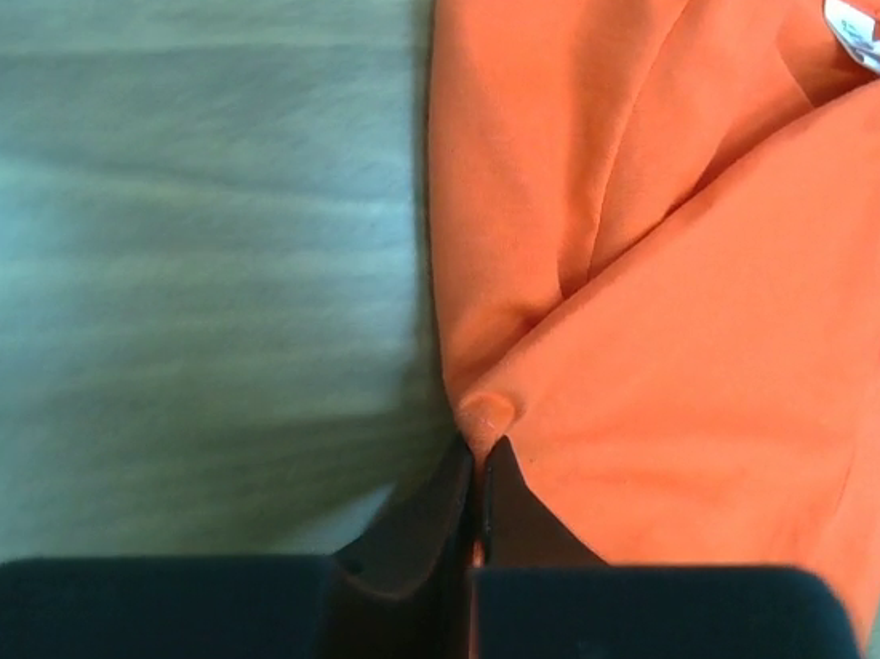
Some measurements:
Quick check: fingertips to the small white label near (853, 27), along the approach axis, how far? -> around 113 mm
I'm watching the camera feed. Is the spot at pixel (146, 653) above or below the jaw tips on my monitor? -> below
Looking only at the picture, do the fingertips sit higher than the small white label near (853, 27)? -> nope
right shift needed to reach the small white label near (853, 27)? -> yep
